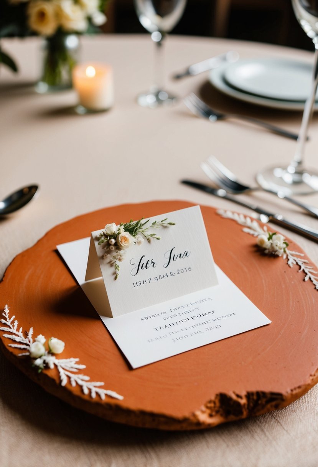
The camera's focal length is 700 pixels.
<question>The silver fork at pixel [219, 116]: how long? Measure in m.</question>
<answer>0.20 m</answer>
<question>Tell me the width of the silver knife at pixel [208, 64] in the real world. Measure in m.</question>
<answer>0.02 m</answer>
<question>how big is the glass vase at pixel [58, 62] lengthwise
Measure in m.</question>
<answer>0.10 m</answer>
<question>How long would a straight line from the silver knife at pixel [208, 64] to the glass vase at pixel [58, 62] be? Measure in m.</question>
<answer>0.30 m</answer>
